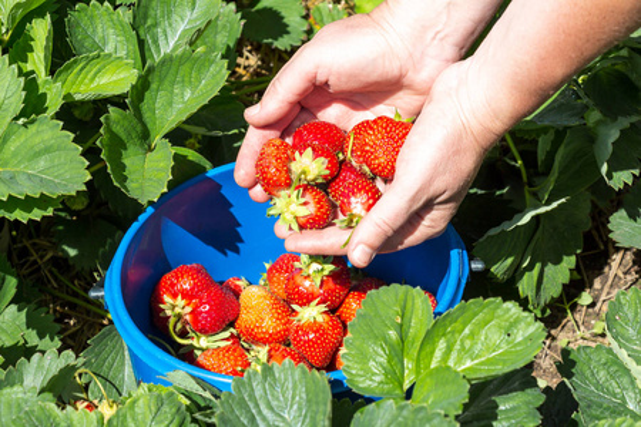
Could a parallel gripper set to 29 mm close around the ripe strawberry at [191, 302]?
(A) No
(B) Yes
Answer: A
Which is larger in absolute terms, the green leaf at [482, 339] or the blue bucket at [235, 252]?
(A) the blue bucket
(B) the green leaf
Answer: A
What size is the pile of strawberries at [262, 312] along its longest edge?
(A) 207 mm
(B) 327 mm
Answer: A
